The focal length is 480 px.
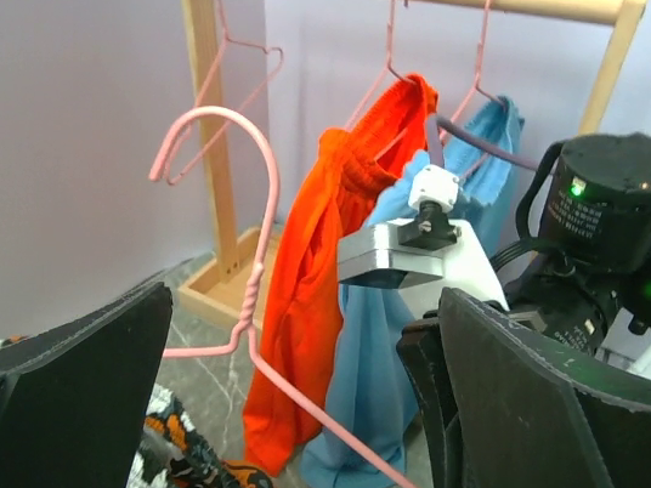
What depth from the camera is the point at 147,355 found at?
12.9 centimetres

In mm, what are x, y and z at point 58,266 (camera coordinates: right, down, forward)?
(-433, 36, 765)

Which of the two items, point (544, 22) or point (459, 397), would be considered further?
point (544, 22)

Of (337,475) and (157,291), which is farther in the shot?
(337,475)

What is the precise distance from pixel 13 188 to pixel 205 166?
274 millimetres

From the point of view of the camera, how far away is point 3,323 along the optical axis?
0.722m

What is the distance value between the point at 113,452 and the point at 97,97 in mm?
713

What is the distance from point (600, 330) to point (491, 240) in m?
0.375

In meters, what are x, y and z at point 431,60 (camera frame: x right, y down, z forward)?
(0.172, -0.297, 0.762)

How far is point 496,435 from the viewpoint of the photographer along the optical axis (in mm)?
100

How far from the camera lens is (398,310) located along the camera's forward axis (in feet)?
1.688

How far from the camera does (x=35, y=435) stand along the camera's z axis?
8.0 cm

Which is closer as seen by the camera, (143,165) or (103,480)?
(103,480)

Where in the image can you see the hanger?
[249, 306]

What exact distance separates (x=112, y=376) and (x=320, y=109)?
877 millimetres

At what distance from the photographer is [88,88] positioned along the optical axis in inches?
26.94

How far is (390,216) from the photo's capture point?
0.434m

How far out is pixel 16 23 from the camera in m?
0.573
